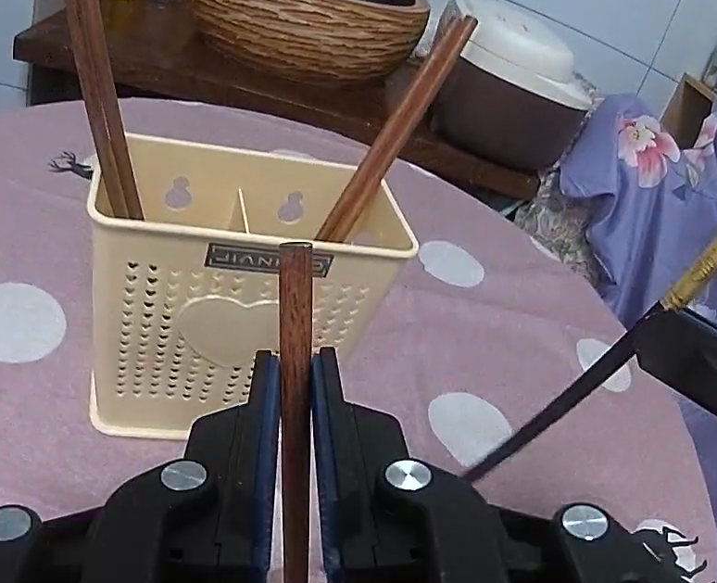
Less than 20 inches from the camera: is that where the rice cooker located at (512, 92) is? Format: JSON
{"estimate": false}

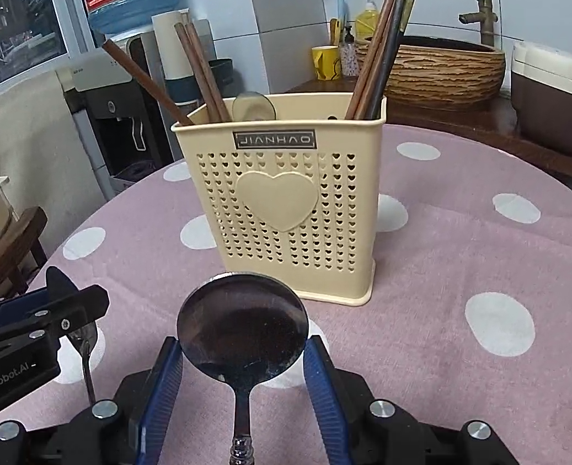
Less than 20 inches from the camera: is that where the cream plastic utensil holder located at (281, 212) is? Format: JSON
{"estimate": true}

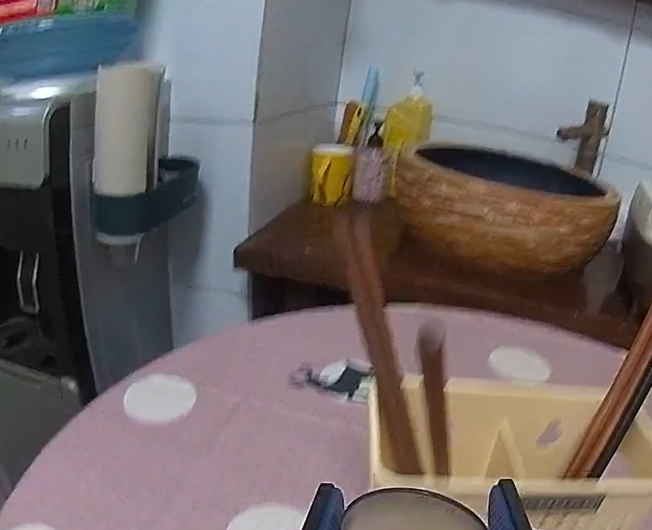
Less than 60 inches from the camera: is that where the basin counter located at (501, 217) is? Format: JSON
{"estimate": true}

